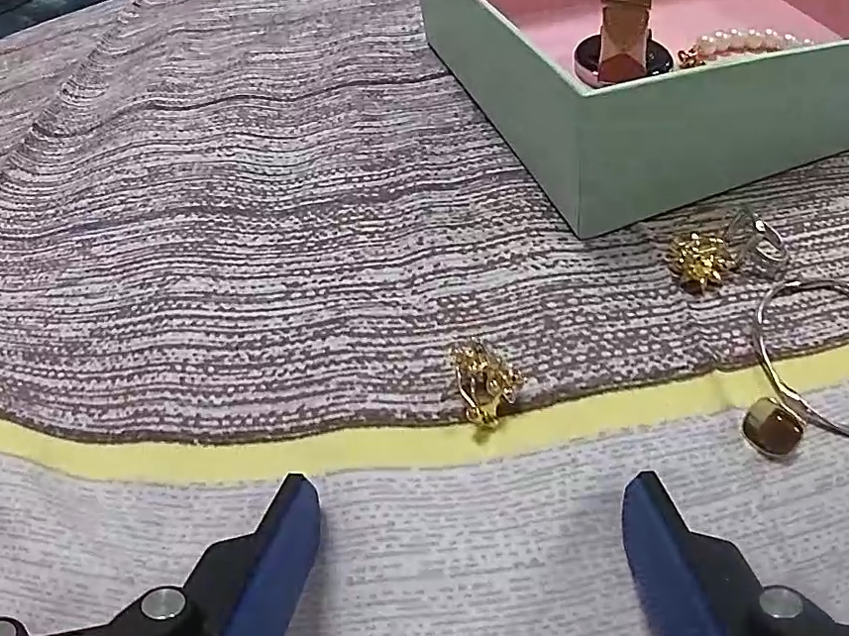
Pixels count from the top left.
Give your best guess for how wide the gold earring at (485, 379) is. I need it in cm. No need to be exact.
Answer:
Approx. 2 centimetres.
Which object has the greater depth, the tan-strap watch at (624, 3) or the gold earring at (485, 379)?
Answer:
The tan-strap watch.
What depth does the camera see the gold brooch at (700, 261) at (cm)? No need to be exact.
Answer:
Approx. 16 centimetres.
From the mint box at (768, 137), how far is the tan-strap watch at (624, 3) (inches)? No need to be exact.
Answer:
Approx. 3 inches.
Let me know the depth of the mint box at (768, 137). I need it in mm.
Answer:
Approx. 165 millimetres.
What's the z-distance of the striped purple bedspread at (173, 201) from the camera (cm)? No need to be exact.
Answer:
Approx. 19 centimetres.
